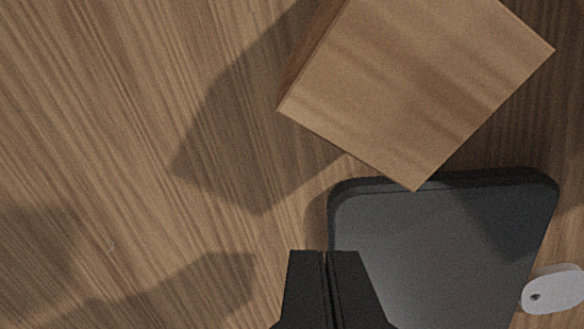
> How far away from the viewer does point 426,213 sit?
About 0.098 meters.
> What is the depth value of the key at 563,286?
0.120 meters from the camera.
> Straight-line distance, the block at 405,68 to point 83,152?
Just about 0.093 meters.
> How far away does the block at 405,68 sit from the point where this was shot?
About 0.053 meters.
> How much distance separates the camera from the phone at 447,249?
It's roughly 0.105 meters from the lens.
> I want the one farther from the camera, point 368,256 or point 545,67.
Farther: point 368,256
